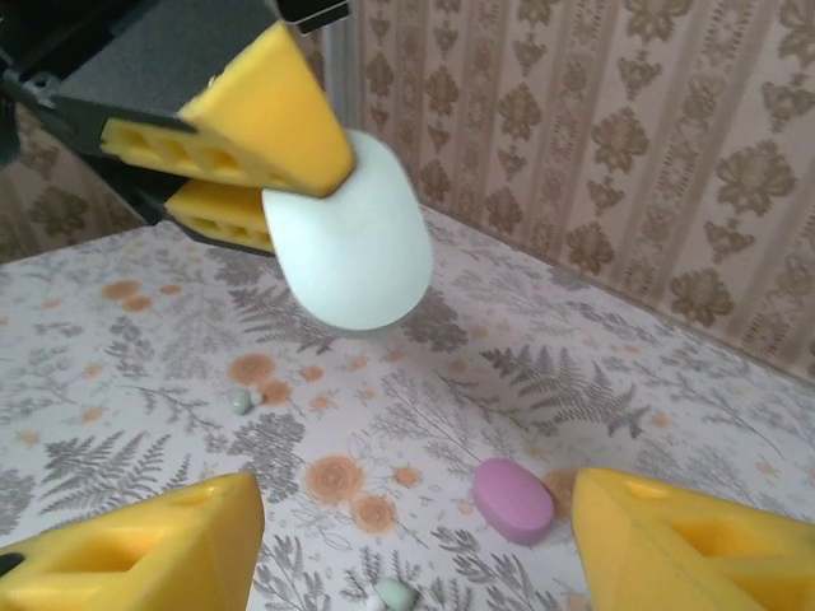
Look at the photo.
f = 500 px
<question>Suppose the pale mint rounded shell doesn't move. Would the small pale earbud have to travel farther from the camera or closer to the camera to reach it?</question>
<answer>closer</answer>
<question>The pale mint rounded shell is fixed in place. Closer to the camera or farther from it: which way does the charging case near (512, 500) have to go to reach it?</question>
<answer>closer</answer>
<question>right or left: where does the pale mint rounded shell have to go to get to the charging case near (512, 500)?</question>
<answer>right</answer>
<question>Is the width of the charging case near (512, 500) larger than 12cm?</question>
<answer>No.</answer>
